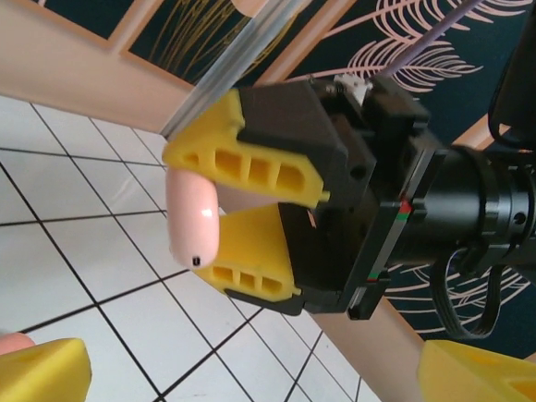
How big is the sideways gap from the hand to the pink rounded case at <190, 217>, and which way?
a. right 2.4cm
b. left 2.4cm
b. left 2.4cm
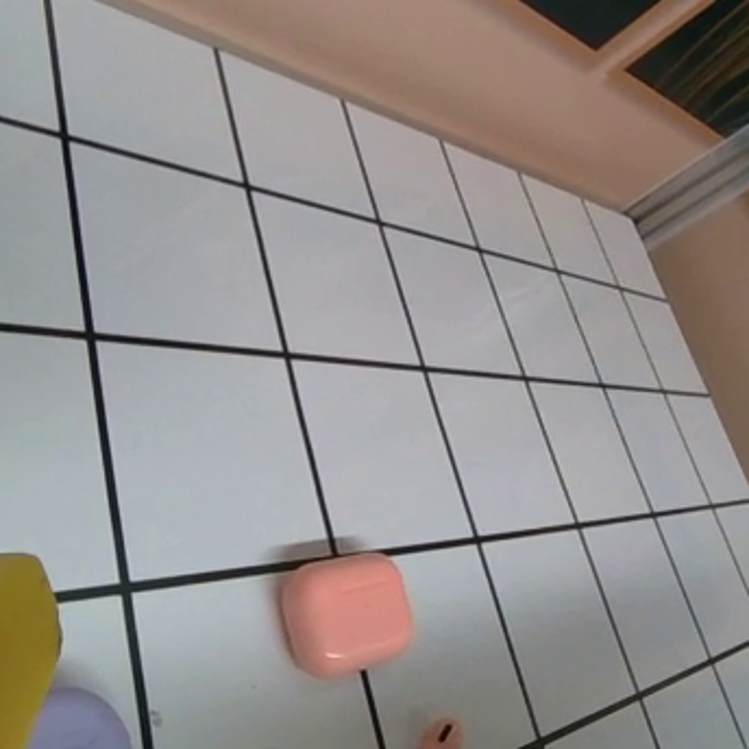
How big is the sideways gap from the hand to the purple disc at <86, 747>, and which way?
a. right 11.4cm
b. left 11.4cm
b. left 11.4cm
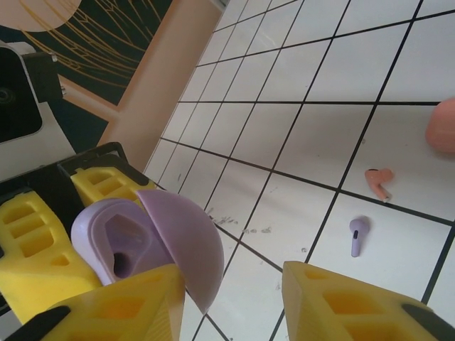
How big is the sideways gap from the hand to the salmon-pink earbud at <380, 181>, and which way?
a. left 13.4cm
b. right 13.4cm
b. right 13.4cm
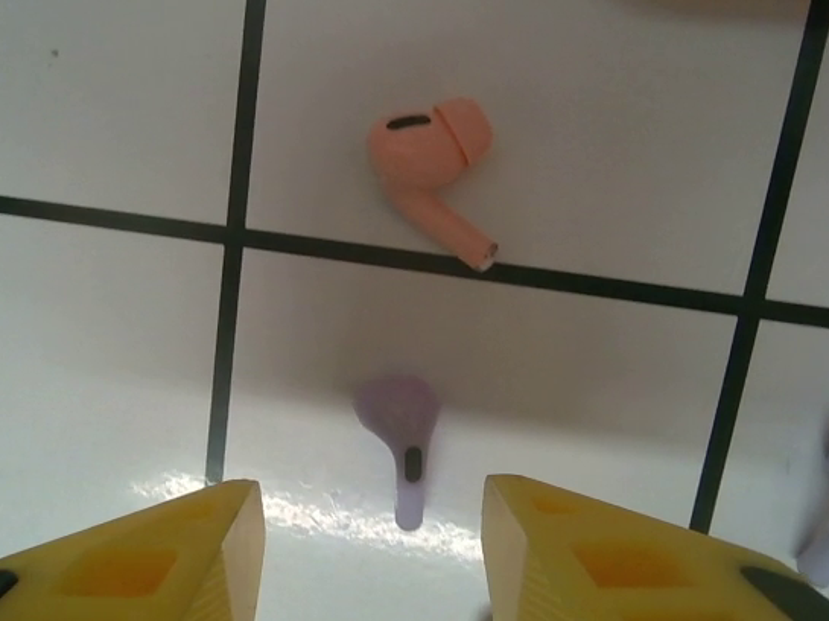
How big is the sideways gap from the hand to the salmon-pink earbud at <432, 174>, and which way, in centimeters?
right 1.1cm
